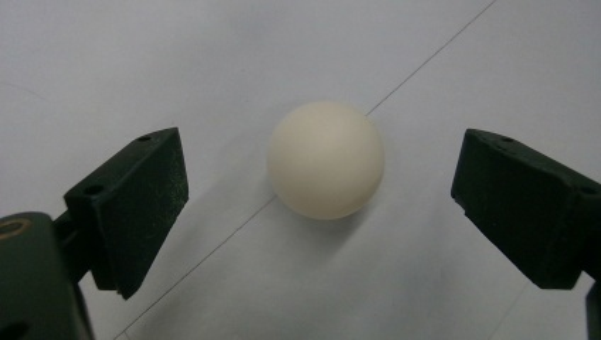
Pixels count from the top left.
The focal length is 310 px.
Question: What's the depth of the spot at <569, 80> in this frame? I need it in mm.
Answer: 152 millimetres

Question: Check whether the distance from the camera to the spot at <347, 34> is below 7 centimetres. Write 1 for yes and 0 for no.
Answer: 0

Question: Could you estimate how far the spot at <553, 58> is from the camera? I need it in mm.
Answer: 156 millimetres

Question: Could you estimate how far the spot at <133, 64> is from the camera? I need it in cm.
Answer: 13.2 centimetres

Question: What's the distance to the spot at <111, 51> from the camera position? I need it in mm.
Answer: 133 millimetres

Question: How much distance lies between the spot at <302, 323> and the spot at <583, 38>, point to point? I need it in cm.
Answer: 20.0 centimetres

